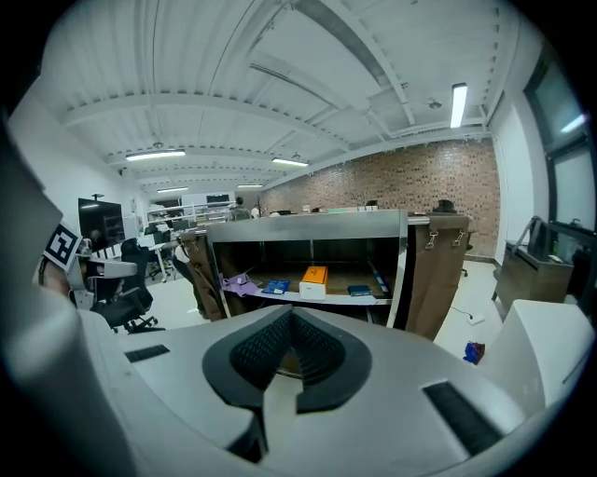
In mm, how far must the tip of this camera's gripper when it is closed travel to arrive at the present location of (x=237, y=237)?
469

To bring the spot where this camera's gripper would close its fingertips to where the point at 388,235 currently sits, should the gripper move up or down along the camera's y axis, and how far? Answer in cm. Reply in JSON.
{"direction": "up", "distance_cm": 5.7}

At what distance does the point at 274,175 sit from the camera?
449.6cm

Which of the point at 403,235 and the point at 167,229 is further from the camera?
the point at 167,229

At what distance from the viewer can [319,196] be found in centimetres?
421.8

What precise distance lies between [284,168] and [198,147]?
2713 millimetres

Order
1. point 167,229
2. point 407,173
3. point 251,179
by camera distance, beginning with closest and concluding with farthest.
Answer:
point 407,173
point 167,229
point 251,179

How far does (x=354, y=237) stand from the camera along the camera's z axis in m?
0.404

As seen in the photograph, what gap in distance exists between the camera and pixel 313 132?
8.426 feet

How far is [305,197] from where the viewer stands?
4510mm

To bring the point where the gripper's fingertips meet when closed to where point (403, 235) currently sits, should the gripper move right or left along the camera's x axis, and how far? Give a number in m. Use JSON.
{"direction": "right", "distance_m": 0.327}

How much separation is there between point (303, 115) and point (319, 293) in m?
2.964

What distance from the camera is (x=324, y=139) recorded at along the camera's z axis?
2.825 metres

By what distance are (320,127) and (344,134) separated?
725mm

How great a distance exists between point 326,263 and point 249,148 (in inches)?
140.92

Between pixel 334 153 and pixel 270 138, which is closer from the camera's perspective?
pixel 270 138

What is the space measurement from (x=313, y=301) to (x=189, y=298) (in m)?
2.141

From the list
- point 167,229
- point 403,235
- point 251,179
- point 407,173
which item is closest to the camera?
point 403,235

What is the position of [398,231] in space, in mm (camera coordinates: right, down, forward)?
(304, -15, 365)

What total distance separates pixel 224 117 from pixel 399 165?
3.704 metres

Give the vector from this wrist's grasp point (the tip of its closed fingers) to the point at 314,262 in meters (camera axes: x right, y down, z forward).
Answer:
(0.126, 0.111, 0.781)

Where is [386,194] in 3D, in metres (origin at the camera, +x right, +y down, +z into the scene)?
(2.155, -1.014, 2.953)

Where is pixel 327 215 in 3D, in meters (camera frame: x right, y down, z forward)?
(0.095, -0.063, 0.415)

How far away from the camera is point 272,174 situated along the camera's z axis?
4.448 m

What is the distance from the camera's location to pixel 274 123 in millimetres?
2246

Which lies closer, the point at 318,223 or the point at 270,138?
the point at 318,223

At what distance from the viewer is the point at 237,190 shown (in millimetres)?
4491
